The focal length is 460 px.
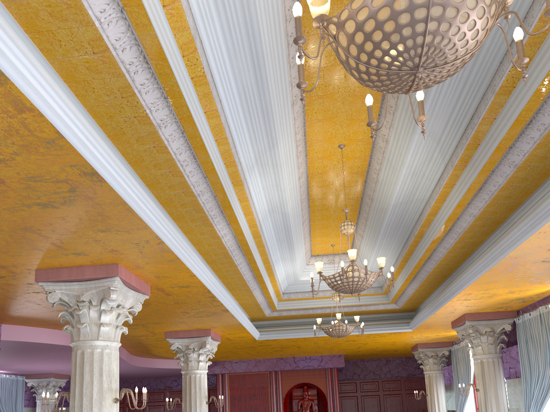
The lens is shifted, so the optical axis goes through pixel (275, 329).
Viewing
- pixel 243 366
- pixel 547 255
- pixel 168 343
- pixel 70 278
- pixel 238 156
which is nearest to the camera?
pixel 238 156

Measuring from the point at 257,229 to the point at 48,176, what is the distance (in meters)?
3.77

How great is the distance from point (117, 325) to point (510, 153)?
4.86 meters

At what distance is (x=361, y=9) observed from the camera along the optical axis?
1.85 m

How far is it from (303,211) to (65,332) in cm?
431

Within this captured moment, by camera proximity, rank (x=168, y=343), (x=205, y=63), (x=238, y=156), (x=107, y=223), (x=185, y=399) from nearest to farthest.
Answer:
(x=205, y=63)
(x=107, y=223)
(x=238, y=156)
(x=185, y=399)
(x=168, y=343)

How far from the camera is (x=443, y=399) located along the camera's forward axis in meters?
14.3

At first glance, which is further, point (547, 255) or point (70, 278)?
point (547, 255)

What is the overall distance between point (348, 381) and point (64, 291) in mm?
14312

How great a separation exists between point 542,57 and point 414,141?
189cm

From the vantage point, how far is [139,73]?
128 inches

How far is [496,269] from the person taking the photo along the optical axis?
6479mm

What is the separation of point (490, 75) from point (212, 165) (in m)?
2.67

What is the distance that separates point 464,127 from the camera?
484 centimetres

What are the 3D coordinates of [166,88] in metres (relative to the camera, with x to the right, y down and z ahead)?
(-0.83, -1.84, 3.50)

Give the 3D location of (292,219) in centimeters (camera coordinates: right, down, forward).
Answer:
(29, -181, 759)

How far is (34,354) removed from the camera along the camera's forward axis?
1079cm

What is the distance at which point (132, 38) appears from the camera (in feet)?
9.83

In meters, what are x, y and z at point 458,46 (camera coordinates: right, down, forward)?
(0.76, -1.18, 1.91)

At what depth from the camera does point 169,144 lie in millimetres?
4088

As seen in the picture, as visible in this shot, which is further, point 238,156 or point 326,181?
point 326,181

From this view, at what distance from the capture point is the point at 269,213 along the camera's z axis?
279 inches

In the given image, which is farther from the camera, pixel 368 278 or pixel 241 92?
pixel 368 278
